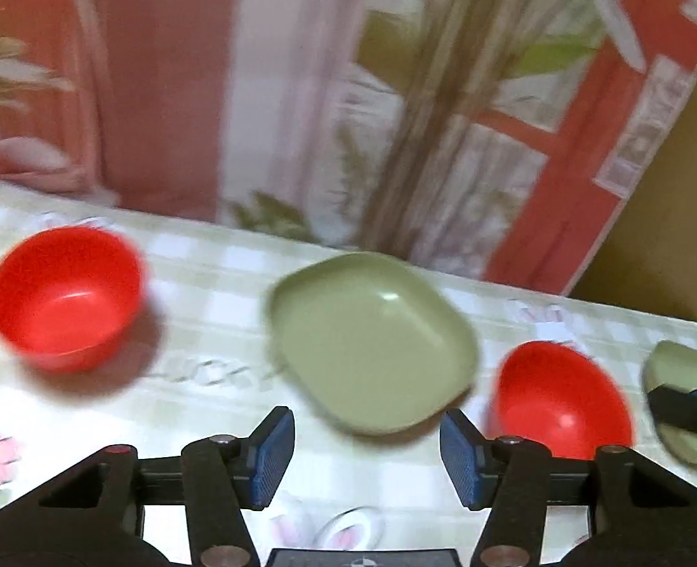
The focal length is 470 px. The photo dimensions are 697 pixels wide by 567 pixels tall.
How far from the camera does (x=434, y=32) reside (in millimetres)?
301

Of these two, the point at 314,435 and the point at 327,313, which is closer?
the point at 314,435

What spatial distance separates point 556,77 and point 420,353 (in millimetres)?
240

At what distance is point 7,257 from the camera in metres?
0.250

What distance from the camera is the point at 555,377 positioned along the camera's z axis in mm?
308

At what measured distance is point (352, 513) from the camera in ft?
0.796

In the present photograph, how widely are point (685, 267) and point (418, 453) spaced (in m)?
0.413

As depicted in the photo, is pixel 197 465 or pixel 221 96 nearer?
pixel 197 465

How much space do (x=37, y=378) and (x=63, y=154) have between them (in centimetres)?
22.6

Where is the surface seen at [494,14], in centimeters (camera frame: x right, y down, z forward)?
(10.1, -19.2, 28.6)

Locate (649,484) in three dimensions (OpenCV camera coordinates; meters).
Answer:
(0.058, 0.038, 0.072)

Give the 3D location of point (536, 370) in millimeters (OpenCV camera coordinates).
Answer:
(130, 60, 307)

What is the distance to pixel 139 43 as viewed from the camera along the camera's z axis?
29.6 cm

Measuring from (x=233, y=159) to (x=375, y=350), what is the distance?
20.2cm

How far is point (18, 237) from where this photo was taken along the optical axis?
32.7 cm

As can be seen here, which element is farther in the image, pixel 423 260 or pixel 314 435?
pixel 423 260

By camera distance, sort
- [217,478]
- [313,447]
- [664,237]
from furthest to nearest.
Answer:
[664,237] → [313,447] → [217,478]

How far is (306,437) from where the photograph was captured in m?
0.272

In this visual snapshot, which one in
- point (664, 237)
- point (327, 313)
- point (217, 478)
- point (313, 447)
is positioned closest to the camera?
point (217, 478)

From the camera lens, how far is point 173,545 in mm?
205

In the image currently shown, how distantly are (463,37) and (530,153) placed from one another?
4.77 inches

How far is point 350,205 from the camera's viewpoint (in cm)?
42.9

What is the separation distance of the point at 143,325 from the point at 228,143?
0.168 meters
